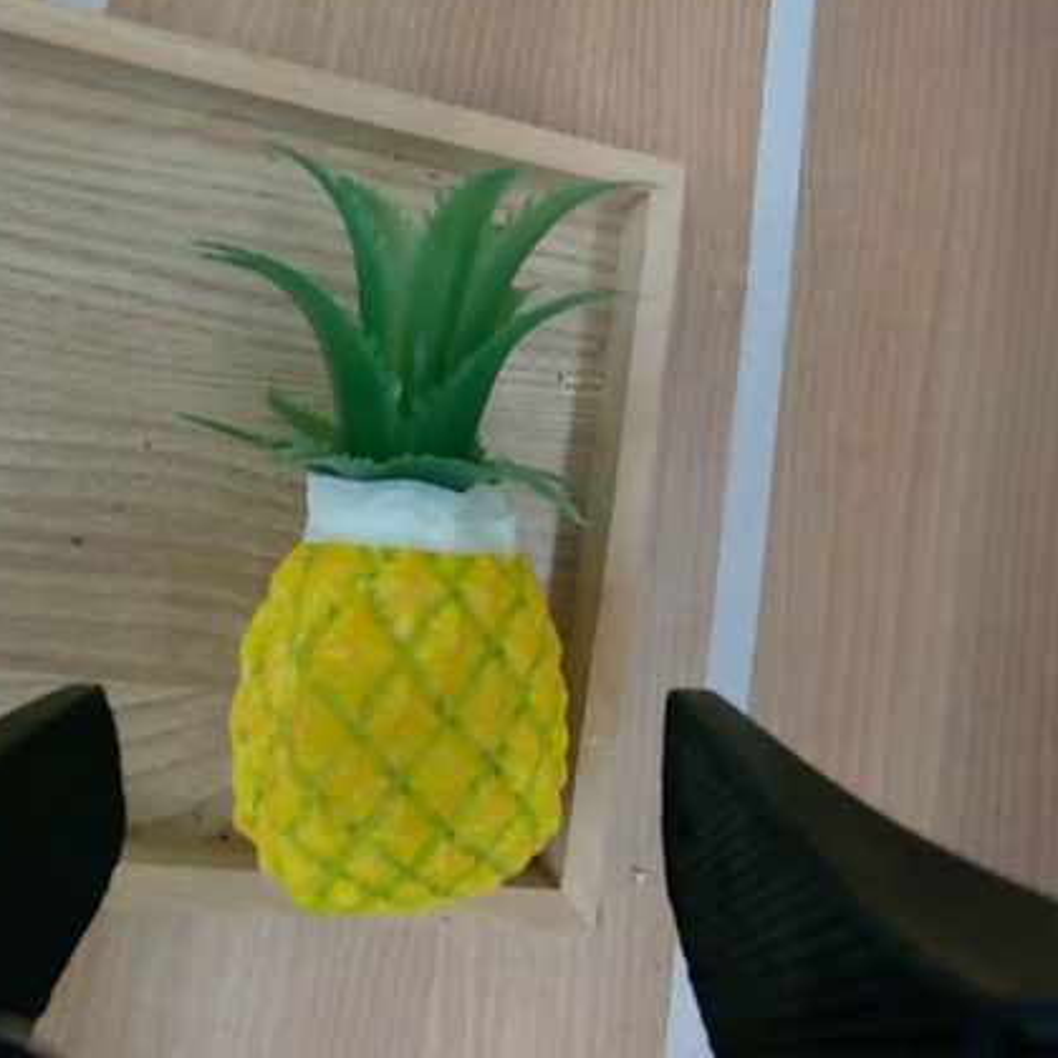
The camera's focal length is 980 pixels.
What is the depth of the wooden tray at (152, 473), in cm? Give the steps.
True size ≈ 15.8 cm
Endpoints: (121, 903), (185, 42)
Size in the image = √((185 − 121)² + (903 − 42)²) = 863 px
Depth = focal length × true size / size in the image = 980 × 15.8 / 863 = 17.9 cm
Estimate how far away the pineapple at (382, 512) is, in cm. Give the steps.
True size ≈ 11.2 cm
Endpoints: (345, 913), (409, 222)
Size in the image = √((409 − 345)² + (913 − 222)²) = 694 px
Depth = focal length × true size / size in the image = 980 × 11.2 / 694 = 15.8 cm
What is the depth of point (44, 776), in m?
0.099
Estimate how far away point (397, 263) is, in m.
0.159
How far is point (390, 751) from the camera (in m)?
0.146
